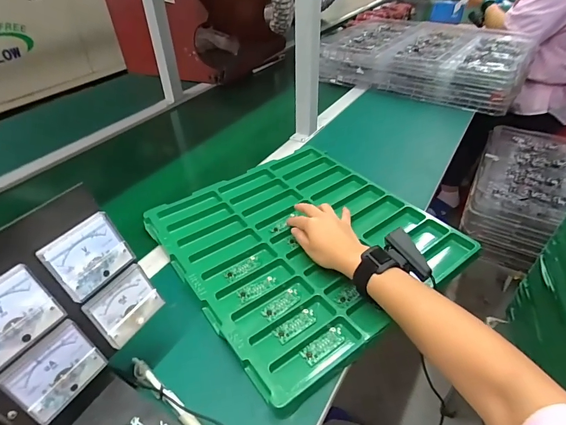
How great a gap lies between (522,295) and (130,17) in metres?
1.32

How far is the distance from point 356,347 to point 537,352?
1.372ft

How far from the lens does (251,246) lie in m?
0.55

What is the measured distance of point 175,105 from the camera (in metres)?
1.03

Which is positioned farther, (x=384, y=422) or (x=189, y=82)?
(x=189, y=82)

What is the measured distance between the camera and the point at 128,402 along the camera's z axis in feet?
1.08

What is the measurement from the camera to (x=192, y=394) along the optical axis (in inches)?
15.44

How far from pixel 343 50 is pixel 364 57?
2.97 inches

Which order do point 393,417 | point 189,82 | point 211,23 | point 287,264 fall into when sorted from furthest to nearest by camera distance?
point 211,23 → point 189,82 → point 393,417 → point 287,264

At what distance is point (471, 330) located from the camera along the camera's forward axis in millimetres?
323

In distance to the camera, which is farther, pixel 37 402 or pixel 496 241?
pixel 496 241

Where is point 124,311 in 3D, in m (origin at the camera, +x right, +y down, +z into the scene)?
(-0.159, 0.099, 0.352)

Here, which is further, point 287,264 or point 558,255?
point 558,255

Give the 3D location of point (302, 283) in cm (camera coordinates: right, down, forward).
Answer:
(2.7, 9.8, 48.7)

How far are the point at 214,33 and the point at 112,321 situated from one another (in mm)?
1319

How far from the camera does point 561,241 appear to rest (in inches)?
24.65

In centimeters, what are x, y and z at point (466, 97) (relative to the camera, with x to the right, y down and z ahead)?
(48.4, -30.4, 93.0)

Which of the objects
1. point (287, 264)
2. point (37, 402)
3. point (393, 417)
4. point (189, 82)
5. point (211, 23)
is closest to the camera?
point (37, 402)

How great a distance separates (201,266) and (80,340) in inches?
8.12

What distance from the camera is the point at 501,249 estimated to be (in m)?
0.84

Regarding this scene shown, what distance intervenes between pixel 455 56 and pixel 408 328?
87.2cm

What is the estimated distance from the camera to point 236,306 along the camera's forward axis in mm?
458

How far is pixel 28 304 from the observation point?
28.7 centimetres
